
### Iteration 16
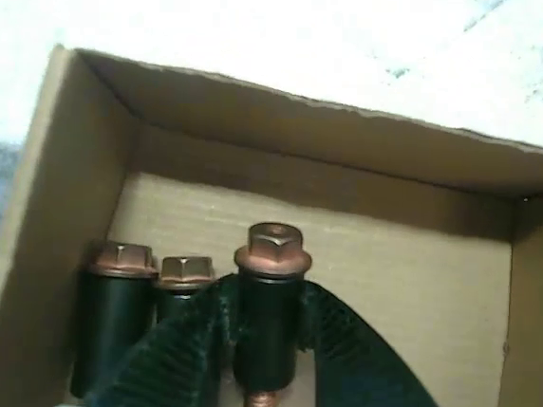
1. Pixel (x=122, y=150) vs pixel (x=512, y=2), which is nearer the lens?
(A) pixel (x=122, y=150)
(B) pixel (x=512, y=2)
A
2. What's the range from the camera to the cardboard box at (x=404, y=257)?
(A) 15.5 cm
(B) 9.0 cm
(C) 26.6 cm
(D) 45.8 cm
A
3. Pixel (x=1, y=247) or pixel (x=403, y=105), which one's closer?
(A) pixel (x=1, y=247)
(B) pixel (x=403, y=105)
A
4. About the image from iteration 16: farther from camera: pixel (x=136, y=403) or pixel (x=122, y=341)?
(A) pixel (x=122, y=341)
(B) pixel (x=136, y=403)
A

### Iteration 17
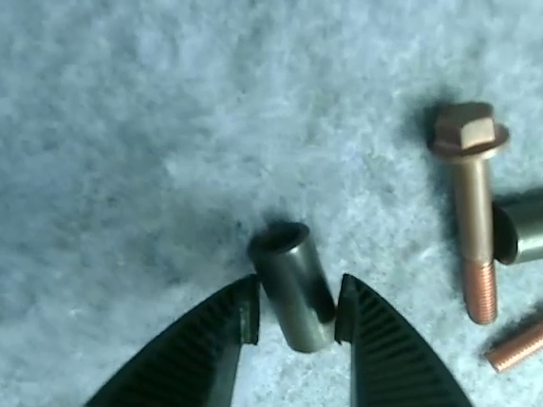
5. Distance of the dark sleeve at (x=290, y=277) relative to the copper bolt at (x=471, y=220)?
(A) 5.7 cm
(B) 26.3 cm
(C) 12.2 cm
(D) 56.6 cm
A

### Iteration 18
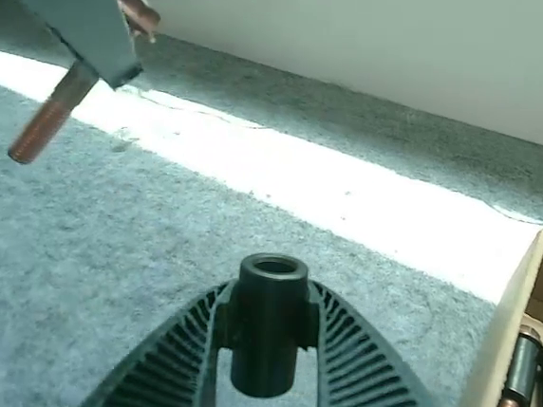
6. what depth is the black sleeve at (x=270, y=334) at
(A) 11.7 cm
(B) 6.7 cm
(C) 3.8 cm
A
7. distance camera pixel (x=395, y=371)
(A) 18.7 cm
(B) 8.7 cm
B
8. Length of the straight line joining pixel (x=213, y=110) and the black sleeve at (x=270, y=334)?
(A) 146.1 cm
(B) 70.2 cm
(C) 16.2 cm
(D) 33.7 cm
D
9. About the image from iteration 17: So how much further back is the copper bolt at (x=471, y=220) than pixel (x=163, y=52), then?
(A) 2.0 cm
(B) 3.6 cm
A
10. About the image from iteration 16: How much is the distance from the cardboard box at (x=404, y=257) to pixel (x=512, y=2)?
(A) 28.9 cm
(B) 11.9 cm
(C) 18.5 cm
B

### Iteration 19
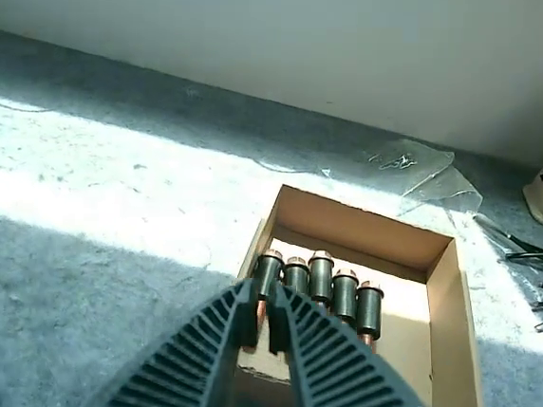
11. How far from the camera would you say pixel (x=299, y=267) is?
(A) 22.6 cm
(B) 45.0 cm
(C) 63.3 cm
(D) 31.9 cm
D

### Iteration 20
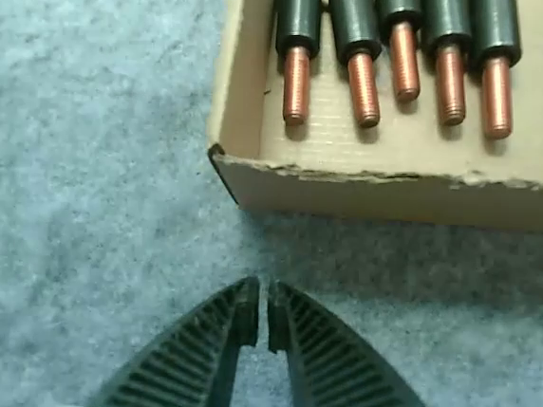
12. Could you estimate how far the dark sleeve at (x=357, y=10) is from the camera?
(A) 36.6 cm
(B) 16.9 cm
B
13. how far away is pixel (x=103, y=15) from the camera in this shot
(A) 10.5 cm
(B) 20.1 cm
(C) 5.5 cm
B
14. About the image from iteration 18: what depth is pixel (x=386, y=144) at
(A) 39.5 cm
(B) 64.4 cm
A
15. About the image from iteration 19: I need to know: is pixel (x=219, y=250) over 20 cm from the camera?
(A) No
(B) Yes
B
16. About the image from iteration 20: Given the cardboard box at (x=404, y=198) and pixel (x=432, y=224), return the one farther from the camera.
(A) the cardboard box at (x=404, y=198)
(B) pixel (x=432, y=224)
B
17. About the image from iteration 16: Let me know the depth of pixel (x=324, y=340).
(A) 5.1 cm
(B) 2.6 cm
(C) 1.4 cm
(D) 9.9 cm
D
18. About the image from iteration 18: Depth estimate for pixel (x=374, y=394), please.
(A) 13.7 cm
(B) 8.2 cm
B
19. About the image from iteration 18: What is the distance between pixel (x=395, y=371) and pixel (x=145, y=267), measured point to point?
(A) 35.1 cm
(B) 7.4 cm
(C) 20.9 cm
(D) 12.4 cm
C
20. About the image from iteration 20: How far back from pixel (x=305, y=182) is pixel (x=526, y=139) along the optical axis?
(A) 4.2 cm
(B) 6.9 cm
A
